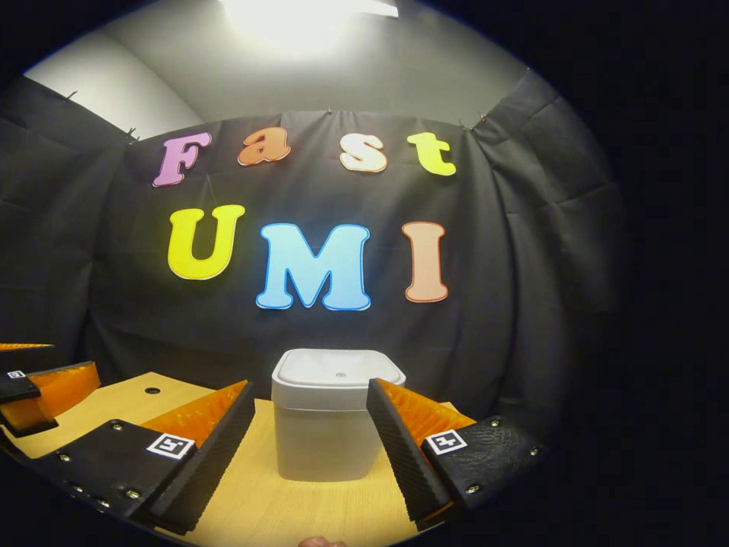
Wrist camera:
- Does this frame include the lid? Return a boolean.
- true
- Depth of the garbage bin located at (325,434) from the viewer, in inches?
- I'd say 11.0 inches.
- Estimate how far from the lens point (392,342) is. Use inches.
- 29.8 inches or so.
